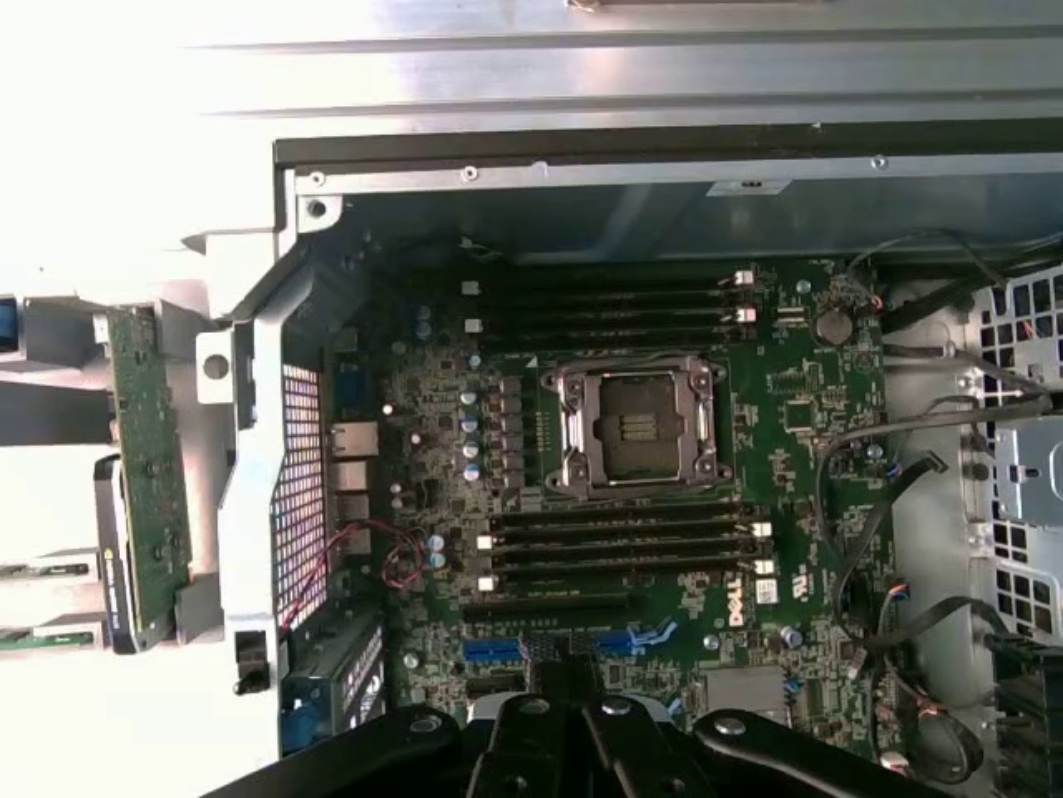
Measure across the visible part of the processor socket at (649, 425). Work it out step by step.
Physical size ≈ 8.3 cm
Endpoints: (562, 430), (713, 423)
Size in pixels = √((713 - 562)² + (430 - 423)²) = 151 px
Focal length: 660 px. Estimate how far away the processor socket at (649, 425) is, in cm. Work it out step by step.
Distance from the camera = focal length · physical size / size in pixels = 660 · 8.3 / 151 = 36.3 cm
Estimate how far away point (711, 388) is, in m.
0.362
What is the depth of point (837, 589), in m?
0.354
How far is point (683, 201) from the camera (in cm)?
27.4
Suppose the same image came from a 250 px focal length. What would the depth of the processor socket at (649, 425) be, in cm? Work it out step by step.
Distance from the camera = focal length · physical size / size in pixels = 250 · 8.3 / 151 = 13.7 cm
